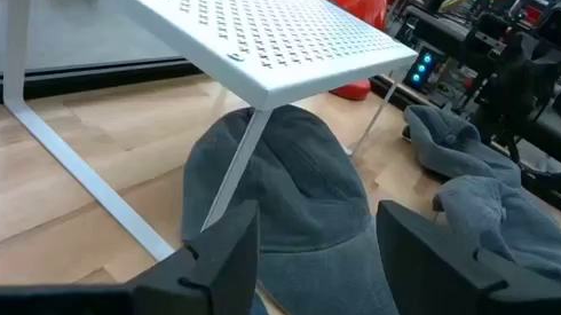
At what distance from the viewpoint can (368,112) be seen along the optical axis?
1.945ft

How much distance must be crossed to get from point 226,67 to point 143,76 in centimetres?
27.8

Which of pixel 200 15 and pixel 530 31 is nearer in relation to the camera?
pixel 200 15

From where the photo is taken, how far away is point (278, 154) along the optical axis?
0.285 m

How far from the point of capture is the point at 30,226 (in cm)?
23.2

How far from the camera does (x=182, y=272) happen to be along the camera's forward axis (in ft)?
0.214

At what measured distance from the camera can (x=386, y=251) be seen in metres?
0.097

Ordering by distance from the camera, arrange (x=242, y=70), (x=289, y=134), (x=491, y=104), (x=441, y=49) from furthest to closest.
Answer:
(x=441, y=49) > (x=491, y=104) > (x=289, y=134) > (x=242, y=70)

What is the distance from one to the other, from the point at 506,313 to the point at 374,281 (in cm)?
21.7

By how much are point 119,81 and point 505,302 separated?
40.0 centimetres

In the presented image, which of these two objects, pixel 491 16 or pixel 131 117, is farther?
pixel 491 16

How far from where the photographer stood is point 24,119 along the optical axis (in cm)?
29.4

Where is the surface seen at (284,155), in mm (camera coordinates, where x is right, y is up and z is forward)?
(3, 2, 284)

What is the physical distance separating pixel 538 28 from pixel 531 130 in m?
0.330

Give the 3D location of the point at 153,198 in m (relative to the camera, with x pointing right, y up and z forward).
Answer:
(-0.097, -0.031, 0.285)

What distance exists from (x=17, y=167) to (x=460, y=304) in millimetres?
294

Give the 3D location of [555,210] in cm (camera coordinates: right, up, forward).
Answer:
(43.0, -8.2, 56.8)

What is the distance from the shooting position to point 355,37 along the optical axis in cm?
30.5

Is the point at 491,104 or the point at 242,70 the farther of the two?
the point at 491,104

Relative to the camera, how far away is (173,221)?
0.902ft

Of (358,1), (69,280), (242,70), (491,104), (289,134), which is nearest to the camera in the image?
(242,70)

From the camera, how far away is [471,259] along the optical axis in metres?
0.068

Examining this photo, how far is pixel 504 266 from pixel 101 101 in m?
0.367
